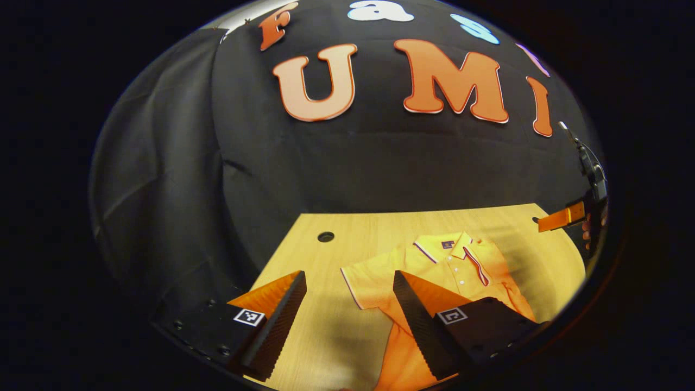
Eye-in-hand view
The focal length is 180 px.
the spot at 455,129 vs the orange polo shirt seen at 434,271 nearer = orange polo shirt seen at 434,271
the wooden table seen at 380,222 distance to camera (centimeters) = 60.2
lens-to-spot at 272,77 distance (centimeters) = 43.3
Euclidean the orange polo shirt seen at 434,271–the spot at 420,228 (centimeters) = 20.4
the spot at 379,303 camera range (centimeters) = 29.8
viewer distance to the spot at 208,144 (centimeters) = 52.2
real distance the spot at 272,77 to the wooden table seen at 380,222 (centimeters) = 72.9
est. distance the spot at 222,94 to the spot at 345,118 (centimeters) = 58.0
